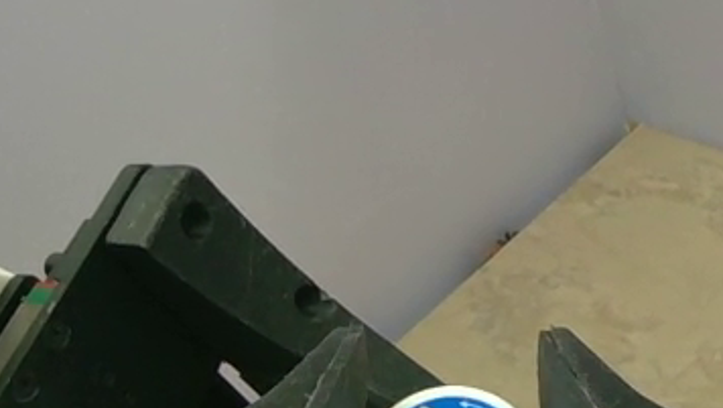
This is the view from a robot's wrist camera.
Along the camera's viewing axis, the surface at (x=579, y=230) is 0.90 m out.
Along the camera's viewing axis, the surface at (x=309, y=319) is 0.20 m out.
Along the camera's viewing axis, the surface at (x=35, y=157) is 0.68 m out.
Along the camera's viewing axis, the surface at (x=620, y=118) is 1.00 m out.
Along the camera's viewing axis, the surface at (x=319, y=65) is 0.78 m out.
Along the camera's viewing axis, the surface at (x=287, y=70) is 0.76 m out.
